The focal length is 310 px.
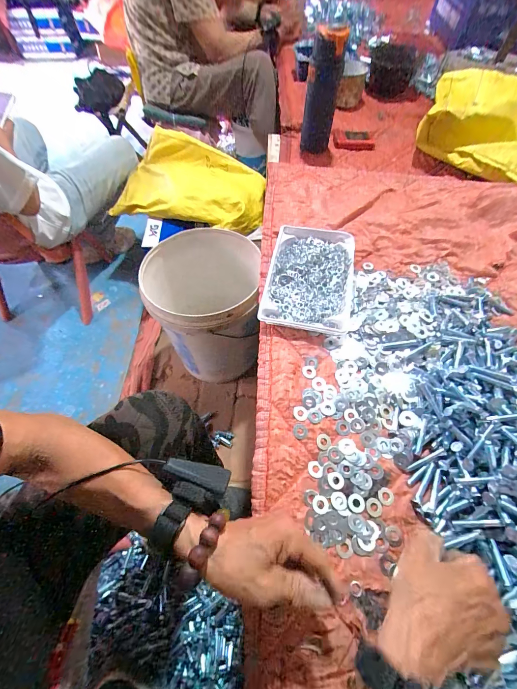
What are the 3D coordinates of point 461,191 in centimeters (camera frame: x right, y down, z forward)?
(44.2, -33.2, 66.4)

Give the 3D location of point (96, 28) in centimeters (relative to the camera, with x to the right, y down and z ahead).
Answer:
(-57.3, -111.7, 108.1)

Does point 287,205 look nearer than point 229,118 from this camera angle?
Yes

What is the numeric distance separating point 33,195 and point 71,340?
0.469m

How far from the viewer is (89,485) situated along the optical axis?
316 millimetres

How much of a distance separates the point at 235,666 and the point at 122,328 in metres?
0.915

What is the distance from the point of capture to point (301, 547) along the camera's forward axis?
0.953 feet

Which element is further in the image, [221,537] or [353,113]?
[353,113]

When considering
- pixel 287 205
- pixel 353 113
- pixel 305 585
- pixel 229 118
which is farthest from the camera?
pixel 229 118

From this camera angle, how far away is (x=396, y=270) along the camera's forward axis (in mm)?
591

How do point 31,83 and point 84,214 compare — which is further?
point 31,83

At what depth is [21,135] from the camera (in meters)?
0.875

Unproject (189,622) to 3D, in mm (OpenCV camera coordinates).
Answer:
(-141, 569, 626)

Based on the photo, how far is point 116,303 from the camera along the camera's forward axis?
3.499 feet

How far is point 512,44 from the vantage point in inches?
35.24

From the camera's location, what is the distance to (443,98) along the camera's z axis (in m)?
0.927

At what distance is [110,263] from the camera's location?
116.0cm

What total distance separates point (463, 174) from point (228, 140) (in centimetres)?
99.9

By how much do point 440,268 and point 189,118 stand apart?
0.910 m

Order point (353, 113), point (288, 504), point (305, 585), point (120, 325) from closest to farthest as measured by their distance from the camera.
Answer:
point (305, 585)
point (288, 504)
point (353, 113)
point (120, 325)

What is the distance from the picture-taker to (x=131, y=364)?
100.5 centimetres

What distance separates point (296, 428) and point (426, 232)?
1.604ft

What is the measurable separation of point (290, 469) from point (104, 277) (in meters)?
1.017
